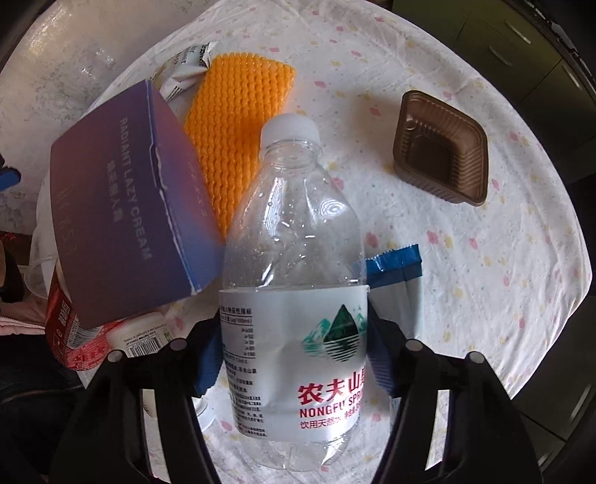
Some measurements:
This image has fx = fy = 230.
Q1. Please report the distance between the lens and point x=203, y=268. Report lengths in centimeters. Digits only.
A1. 7.0

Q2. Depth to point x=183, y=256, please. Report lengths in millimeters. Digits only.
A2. 55

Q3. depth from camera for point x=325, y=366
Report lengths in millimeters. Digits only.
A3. 73

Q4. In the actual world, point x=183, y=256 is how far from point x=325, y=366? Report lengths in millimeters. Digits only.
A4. 59

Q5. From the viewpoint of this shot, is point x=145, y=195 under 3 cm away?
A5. no

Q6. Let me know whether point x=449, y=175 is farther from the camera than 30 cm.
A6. no

